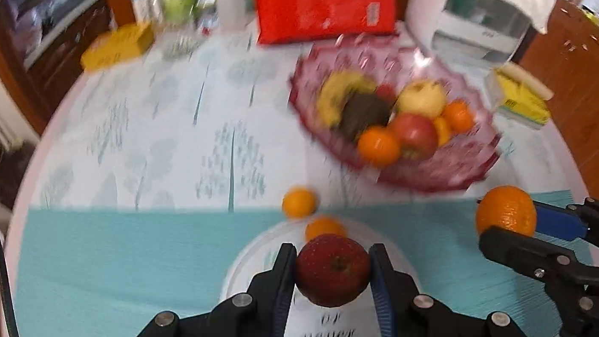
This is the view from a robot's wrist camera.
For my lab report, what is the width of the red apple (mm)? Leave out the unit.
31
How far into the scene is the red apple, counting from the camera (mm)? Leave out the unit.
101
